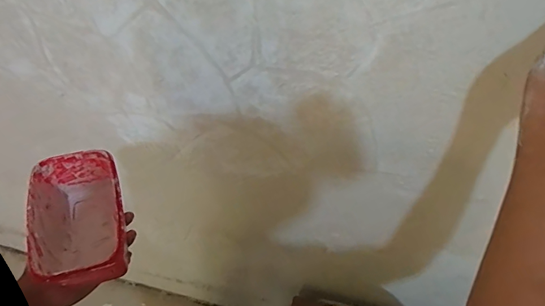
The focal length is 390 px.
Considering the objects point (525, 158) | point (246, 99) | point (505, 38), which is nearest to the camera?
point (525, 158)

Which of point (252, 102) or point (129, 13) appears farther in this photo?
point (252, 102)

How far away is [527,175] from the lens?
316mm

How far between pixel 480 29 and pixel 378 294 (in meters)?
0.833

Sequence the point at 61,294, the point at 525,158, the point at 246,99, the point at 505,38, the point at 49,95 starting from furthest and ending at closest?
the point at 49,95
the point at 246,99
the point at 61,294
the point at 505,38
the point at 525,158

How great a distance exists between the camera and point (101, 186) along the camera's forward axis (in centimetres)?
56.6

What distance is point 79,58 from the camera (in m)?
0.618

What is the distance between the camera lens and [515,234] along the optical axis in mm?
312

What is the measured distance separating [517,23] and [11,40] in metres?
0.707

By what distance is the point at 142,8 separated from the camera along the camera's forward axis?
519 millimetres

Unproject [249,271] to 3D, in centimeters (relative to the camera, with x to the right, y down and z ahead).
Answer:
(-6.9, 35.5, 118.1)

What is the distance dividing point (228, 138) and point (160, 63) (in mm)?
184

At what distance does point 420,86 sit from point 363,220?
0.363 metres

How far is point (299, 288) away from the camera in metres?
1.155

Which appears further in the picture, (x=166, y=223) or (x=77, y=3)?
(x=166, y=223)

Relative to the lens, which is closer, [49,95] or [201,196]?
[49,95]

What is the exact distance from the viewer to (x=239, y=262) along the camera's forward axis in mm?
1144

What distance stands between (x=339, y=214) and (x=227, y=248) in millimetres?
400

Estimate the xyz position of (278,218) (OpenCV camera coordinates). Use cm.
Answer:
(1.3, 14.4, 87.0)

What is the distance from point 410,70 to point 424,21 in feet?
0.228

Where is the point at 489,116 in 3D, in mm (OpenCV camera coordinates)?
(306, -51, 554)

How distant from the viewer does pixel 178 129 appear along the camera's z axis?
0.714 m

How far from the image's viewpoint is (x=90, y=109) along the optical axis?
72.3 centimetres
